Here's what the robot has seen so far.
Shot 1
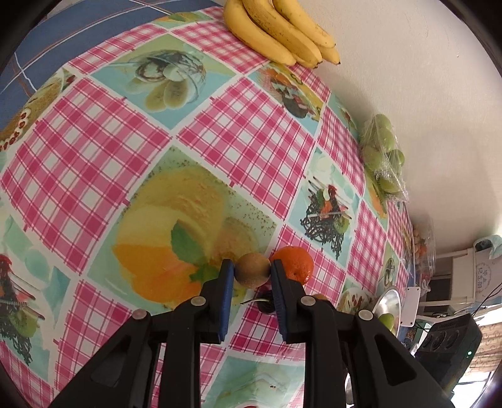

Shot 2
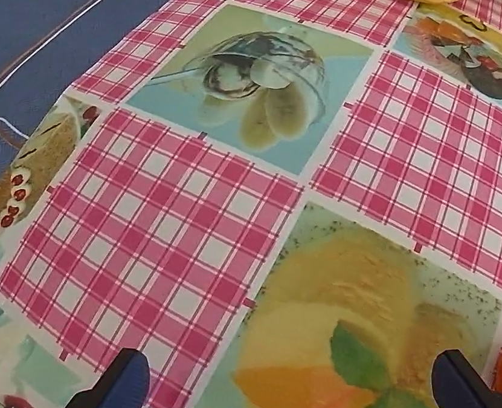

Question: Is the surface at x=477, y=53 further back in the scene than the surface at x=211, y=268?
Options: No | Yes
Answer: Yes

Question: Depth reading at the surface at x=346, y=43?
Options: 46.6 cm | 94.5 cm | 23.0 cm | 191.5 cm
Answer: 23.0 cm

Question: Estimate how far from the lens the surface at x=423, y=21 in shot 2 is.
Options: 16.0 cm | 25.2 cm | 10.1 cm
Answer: 25.2 cm

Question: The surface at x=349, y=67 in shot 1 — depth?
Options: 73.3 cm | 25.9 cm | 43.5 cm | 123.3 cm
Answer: 25.9 cm

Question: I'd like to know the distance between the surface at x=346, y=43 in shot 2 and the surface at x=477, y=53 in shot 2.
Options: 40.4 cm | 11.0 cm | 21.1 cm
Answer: 11.0 cm

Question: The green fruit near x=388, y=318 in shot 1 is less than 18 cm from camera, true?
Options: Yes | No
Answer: No

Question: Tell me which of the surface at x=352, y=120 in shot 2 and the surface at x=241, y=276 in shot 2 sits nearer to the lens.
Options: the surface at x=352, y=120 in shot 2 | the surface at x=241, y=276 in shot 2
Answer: the surface at x=241, y=276 in shot 2

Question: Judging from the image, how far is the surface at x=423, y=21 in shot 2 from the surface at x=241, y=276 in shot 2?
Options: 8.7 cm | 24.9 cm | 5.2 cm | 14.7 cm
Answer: 24.9 cm

